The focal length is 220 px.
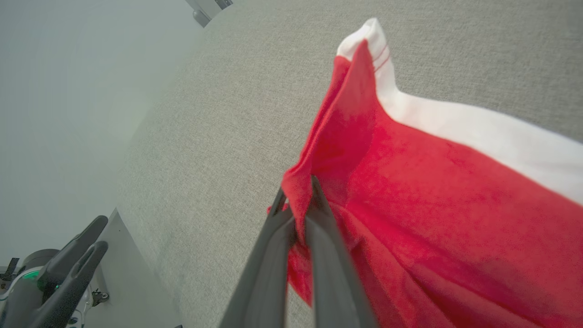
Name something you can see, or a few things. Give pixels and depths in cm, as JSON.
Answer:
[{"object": "cloth", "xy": [410, 182], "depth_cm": 15.2}]

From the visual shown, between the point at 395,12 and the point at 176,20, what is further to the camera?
the point at 176,20

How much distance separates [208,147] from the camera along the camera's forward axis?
0.293 meters

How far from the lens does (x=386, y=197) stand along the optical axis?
0.155 meters

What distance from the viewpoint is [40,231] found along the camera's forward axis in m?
0.703

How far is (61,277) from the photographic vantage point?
204 mm

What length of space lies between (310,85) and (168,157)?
0.241 m

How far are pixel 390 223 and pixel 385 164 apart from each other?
0.042 meters

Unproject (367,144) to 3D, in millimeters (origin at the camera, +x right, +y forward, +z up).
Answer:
(57, 168, 14)

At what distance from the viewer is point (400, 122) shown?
0.563 ft

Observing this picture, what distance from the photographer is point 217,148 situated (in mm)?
282

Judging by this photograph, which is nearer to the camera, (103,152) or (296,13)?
(296,13)

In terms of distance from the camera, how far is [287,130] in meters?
0.234

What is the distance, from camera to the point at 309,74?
24.8 cm

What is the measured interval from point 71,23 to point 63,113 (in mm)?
279

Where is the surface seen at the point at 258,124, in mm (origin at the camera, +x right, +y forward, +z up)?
(-37, 260, 45)

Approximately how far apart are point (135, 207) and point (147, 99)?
68.1cm

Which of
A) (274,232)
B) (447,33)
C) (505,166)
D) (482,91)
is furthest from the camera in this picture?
(447,33)
